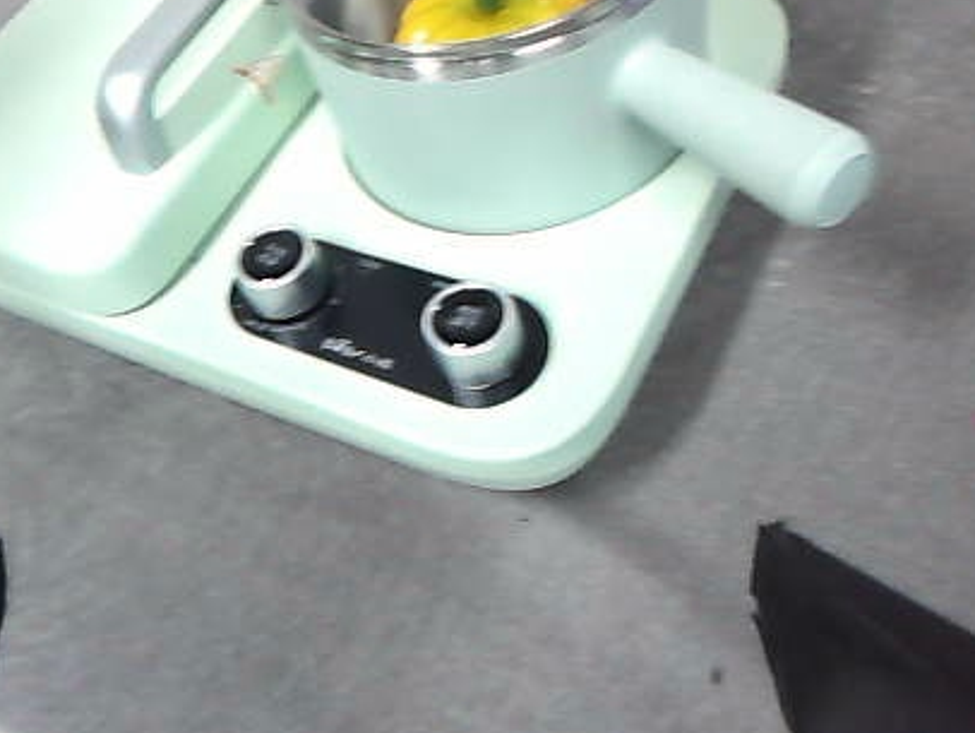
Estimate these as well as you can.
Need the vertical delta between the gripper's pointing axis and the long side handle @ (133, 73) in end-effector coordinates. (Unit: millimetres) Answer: Seen from the wrist camera, the long side handle @ (133, 73) sits off the gripper axis vertically, at 3 mm up.
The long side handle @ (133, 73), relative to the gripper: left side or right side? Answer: Relative to the end effector, the long side handle @ (133, 73) falls on the left.
